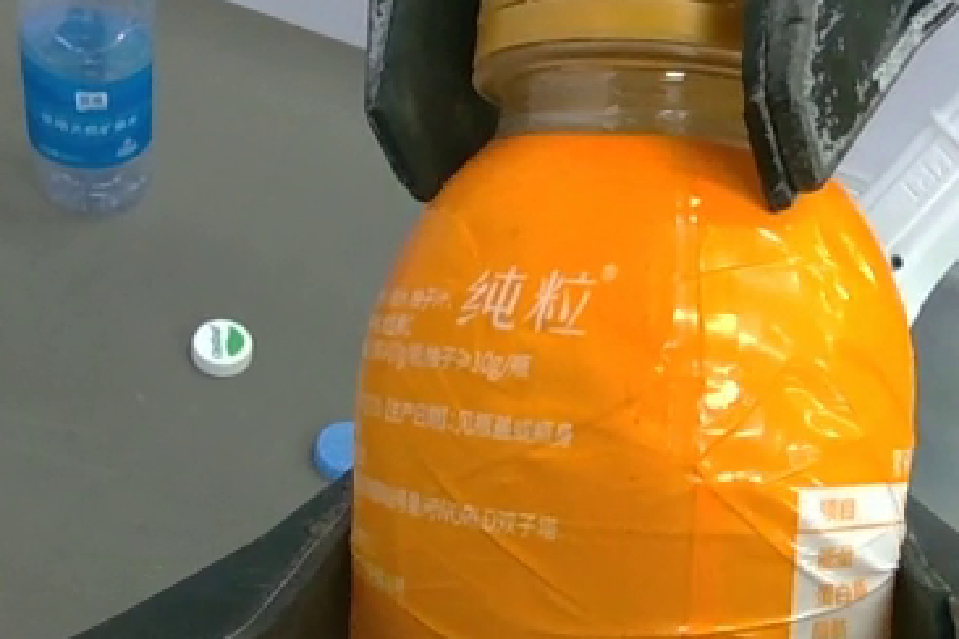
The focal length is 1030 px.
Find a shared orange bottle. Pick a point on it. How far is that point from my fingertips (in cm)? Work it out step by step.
Where the fingertips would meet: at (612, 479), depth ≈ 14.9 cm
Shared orange bottle: at (635, 386), depth ≈ 9.1 cm
Forward = object depth - fingertip depth = 9.1 - 14.9 = -5.8 cm
Right of the fingertips ≈ 0.2 cm
Down from the fingertips ≈ -1.6 cm
Distance = √(forward² + right² + down²) = √((-5.8)² + 0.2² + (-1.6)²) = 6.0 cm
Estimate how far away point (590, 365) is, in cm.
9.1
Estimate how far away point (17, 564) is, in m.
0.48
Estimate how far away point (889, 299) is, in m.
0.11
